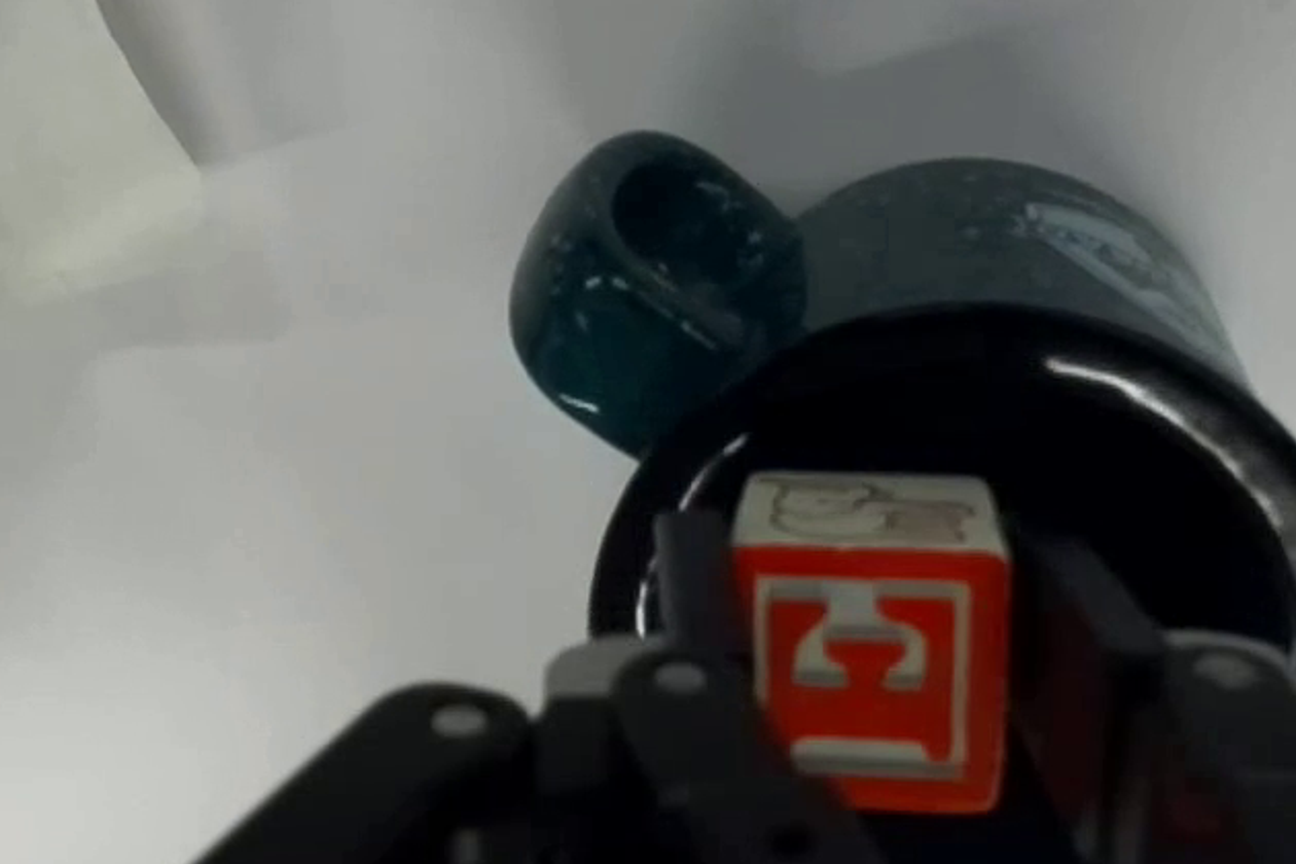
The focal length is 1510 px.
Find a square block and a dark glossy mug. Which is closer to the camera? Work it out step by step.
Square block: pixel (871, 556), depth ≈ 16.1 cm
Dark glossy mug: pixel (953, 324), depth ≈ 18.9 cm
Compare the depths: 16.1 < 18.9
Answer: square block
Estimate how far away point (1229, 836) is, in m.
0.098
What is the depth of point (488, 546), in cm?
32.8
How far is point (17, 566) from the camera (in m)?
0.358
